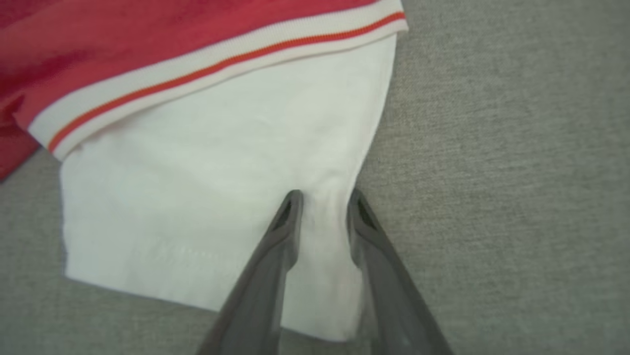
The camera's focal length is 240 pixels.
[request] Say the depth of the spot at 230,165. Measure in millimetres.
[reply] 92 mm
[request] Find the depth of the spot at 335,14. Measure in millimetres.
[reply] 99 mm
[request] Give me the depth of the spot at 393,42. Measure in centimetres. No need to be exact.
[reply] 10 cm
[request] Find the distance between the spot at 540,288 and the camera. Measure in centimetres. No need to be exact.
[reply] 8 cm
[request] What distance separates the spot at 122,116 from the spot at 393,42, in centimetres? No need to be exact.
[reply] 11 cm
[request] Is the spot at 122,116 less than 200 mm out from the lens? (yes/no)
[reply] yes
